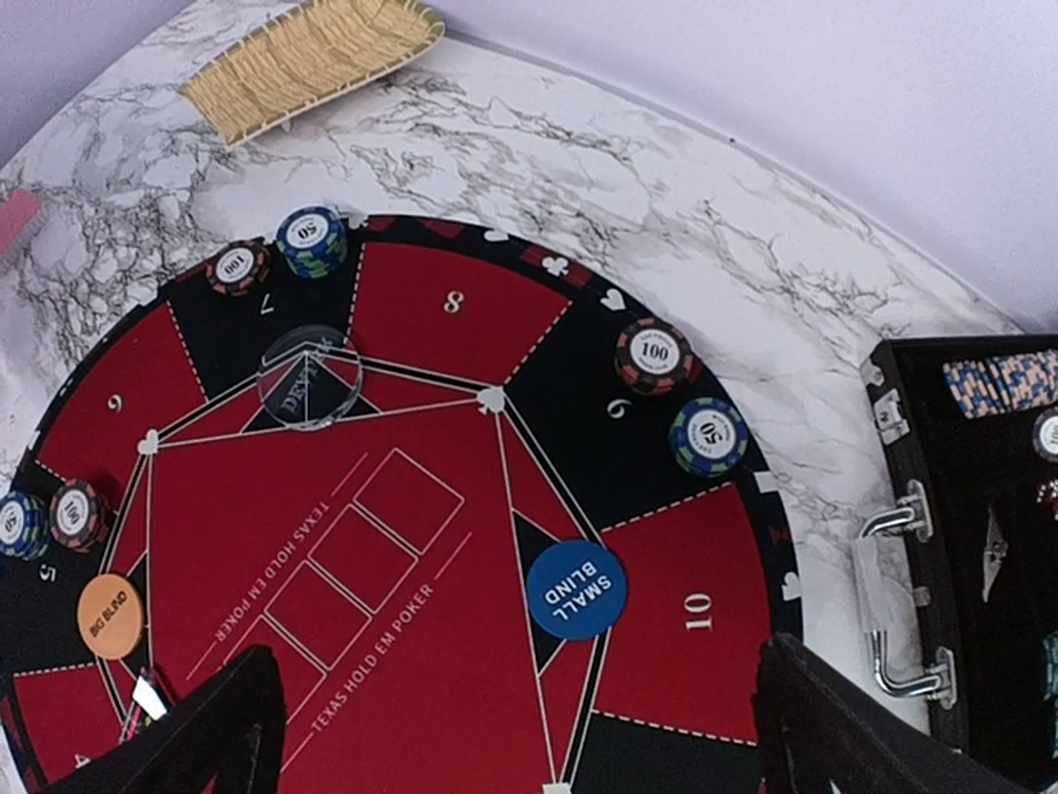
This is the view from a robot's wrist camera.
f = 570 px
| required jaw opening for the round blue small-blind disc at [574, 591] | 4.8 cm |
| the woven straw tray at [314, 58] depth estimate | 42.3 cm |
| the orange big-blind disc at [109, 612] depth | 24.4 cm |
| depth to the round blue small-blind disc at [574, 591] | 25.9 cm |
